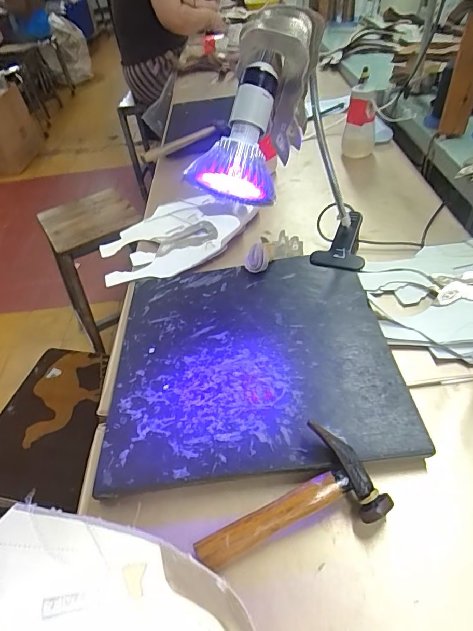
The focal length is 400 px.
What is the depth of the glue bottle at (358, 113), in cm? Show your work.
Edge pixels: (364, 66), (356, 158)
True span ~ 18.1 cm
Span in the image = sqrt((364 - 356)**2 + (158 - 66)**2) = 92 px
Distance = focal length * true span / span in the image = 400 * 18.1 / 92 = 78.7 cm
